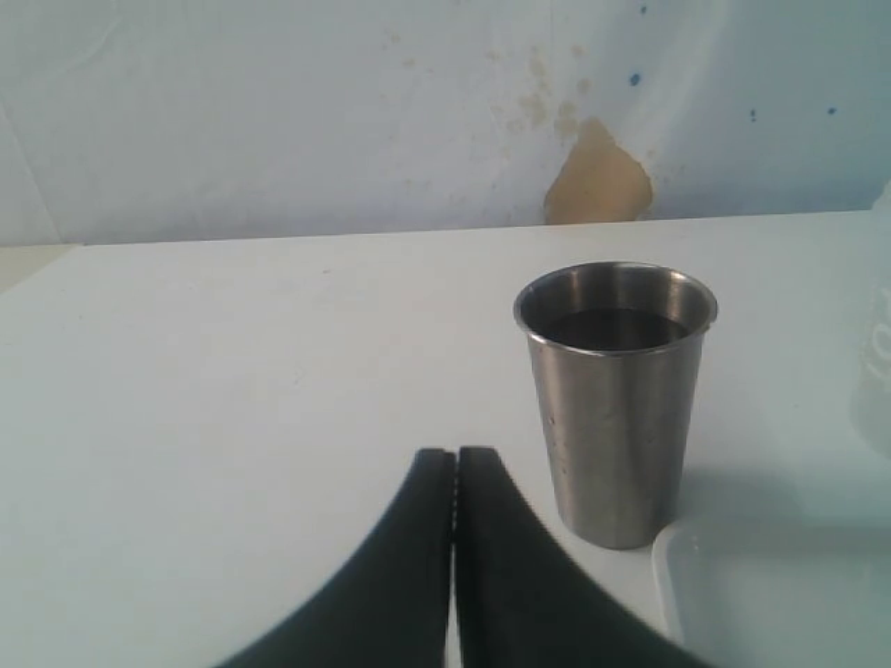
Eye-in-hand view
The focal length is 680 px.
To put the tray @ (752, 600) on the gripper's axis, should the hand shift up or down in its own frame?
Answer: To aim directly at the tray @ (752, 600), the end effector must shift, in its own frame, down.
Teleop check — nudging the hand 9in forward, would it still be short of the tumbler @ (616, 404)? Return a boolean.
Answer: false
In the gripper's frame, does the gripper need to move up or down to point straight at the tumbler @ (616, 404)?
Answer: In the end effector's frame, the vertical direction toward the tumbler @ (616, 404) is down.
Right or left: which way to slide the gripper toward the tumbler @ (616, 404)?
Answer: Pretty sure it's right.
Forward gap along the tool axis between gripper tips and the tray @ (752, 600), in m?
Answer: 0.14m along the approach axis.
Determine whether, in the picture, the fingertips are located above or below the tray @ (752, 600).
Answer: In the picture, the fingertips are above the tray @ (752, 600).
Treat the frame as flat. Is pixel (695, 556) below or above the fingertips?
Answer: In the frame, pixel (695, 556) is below the fingertips.
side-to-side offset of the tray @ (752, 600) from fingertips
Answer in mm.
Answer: 137mm to the right to line up with the tray @ (752, 600).
